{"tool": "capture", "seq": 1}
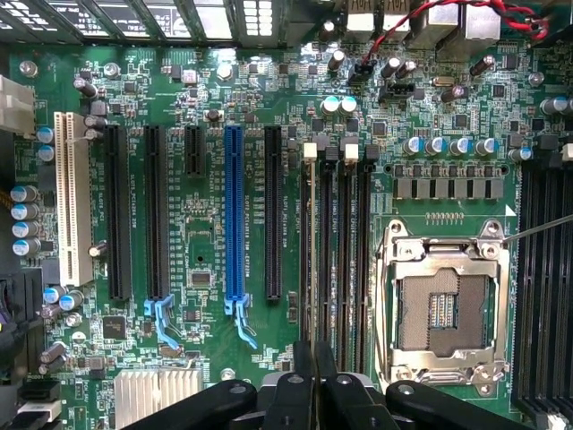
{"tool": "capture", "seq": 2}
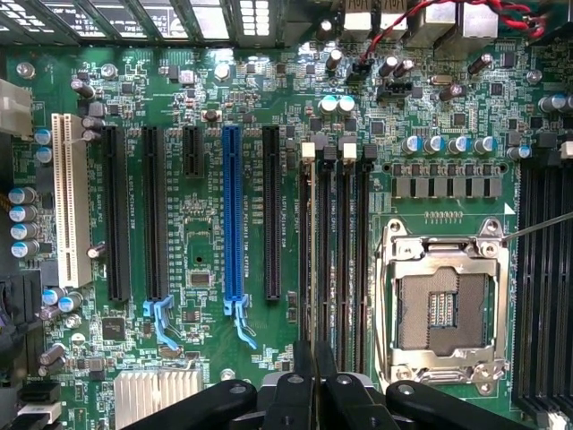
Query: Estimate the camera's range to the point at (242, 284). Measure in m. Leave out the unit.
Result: 0.191
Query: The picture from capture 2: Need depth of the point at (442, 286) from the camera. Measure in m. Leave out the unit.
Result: 0.197
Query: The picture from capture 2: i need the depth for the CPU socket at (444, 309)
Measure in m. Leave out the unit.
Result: 0.199
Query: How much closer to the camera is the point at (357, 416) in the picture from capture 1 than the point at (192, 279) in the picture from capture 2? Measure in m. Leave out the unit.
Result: 0.113
